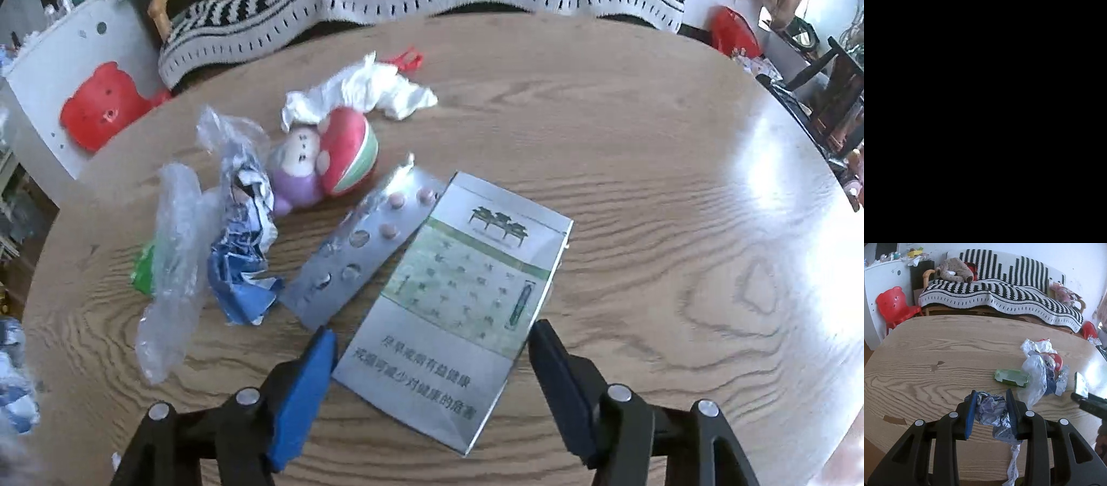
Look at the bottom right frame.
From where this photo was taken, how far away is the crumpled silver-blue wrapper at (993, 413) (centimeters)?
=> Roughly 10.5 centimeters.
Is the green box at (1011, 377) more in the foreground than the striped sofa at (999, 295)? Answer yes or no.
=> Yes.
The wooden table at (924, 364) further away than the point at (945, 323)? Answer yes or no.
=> No.
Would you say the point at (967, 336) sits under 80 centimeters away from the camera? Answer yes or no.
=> Yes.
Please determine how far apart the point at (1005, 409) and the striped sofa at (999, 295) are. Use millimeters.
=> Roughly 919 millimeters.
